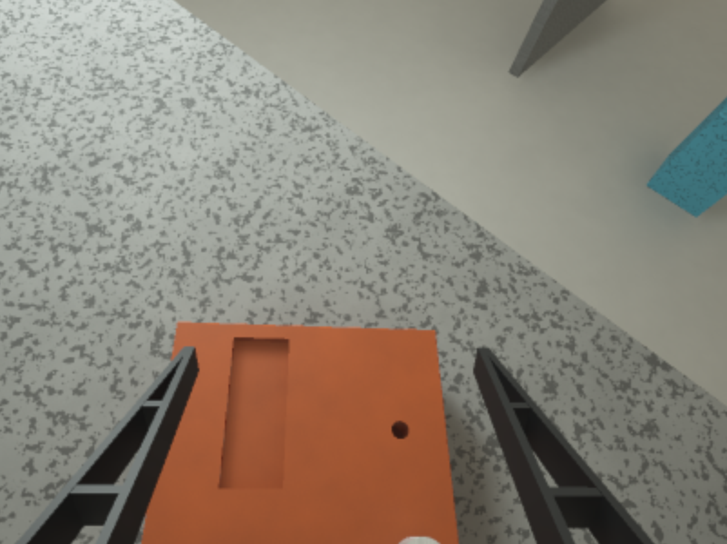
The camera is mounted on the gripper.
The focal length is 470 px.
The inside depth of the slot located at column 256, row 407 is 0.006 m.
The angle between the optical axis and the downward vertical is 31 deg.
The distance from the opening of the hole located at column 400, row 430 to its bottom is 0.018 m.
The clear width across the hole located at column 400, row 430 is 0.011 m.
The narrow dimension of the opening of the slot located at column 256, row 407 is 0.035 m.
